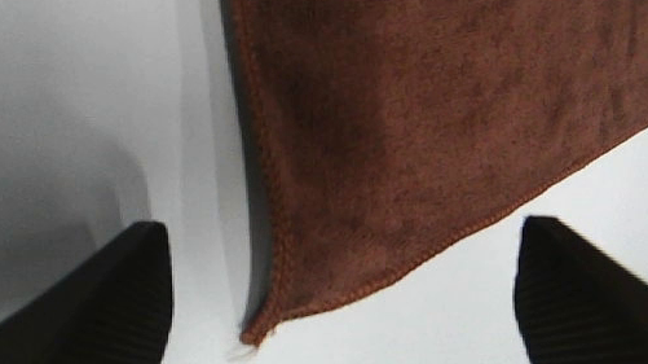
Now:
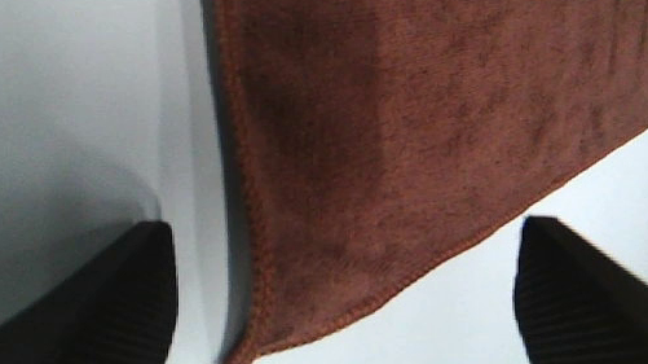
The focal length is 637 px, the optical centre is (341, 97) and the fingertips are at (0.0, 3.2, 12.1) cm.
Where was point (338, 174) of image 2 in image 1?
[353, 148]
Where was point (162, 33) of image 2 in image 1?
[181, 12]
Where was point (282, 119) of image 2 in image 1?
[297, 94]
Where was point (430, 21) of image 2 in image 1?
[440, 1]
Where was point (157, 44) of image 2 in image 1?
[176, 23]
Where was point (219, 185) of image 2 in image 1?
[239, 158]
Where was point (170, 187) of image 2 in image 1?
[191, 158]
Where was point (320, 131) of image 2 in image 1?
[334, 107]
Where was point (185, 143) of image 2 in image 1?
[205, 116]
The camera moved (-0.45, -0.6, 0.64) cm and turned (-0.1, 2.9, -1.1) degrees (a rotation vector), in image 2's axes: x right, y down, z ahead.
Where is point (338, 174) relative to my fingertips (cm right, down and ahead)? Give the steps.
Match in image 1: (353, 148)
Lens distortion: small
Without the rotation = (353, 148) rotated by (0.1, -2.9, 1.1) degrees = (320, 147)
Disparity in y = 147 − 174 = -27 px
Pixels from centre = 147 − 97 = 50 px
Depth = (focal length × move down − pixels from centre × move ahead) / disparity = (637 × (-0.6) − 50 × 0.64) / (-27) = (-382.2 − 32) / (-27) = -414.2 / (-27) = 15.3 cm
Right of the camera = (x − centre x) × depth / focal length = (338 − 341) × 15.3 / 637 = -0.1 cm
Down from the camera = (y − centre y) × depth / focal length = (174 − 97) × 15.3 / 637 = 1.8 cm
From the fingertips = (right, down, depth) − fingertips = (-0.1, 1.8, 15.3) − (0.0, 3.2, 12.1) = (-0.1, -1.4, 3.2) cm
If I closed now, would that point be between the fingertips? no
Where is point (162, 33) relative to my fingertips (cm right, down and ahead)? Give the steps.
Match in image 1: (181, 12)
Lens distortion: small
Without the rotation = (181, 12) rotated by (0.1, -2.9, 1.1) degrees = (148, 6)
Disparity in y = 6 − 33 = -27 px
Pixels from centre = 6 − 97 = -91 px
Depth = (focal length × move down − pixels from centre × move ahead) / disparity = (637 × (-0.6) − (-91) × 0.64) / (-27) = (-382.2 − (-58.24)) / (-27) = -323.96 / (-27) = 12.0 cm
Right of the camera = (x − centre x) × depth / focal length = (162 − 341) × 12.0 / 637 = -3.4 cm
Down from the camera = (y − centre y) × depth / focal length = (33 − 97) × 12.0 / 637 = -1.2 cm
From the fingertips = (right, down, depth) − fingertips = (-3.4, -1.2, 12.0) − (0.0, 3.2, 12.1) = (-3.4, -4.4, -0.1) cm
If I closed now, would that point be between the fingertips? no
